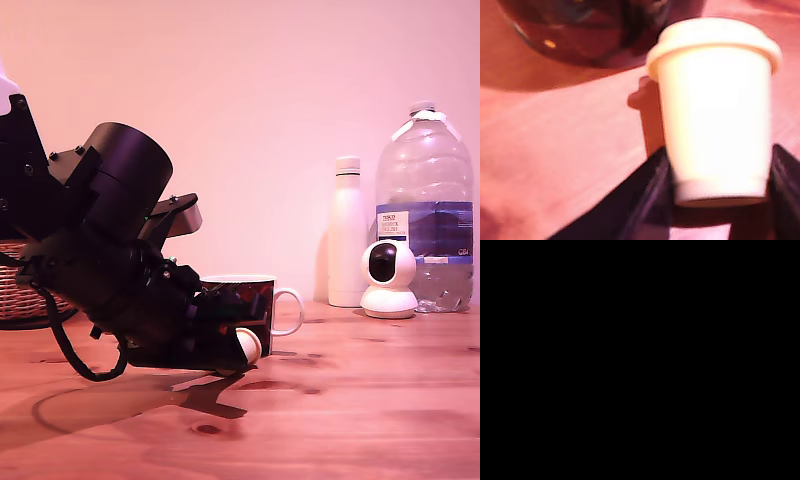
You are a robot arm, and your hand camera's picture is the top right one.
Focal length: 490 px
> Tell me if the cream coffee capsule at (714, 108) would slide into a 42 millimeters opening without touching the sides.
Yes
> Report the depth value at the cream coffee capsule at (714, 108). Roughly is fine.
12 centimeters
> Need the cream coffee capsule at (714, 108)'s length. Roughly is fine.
4 centimeters
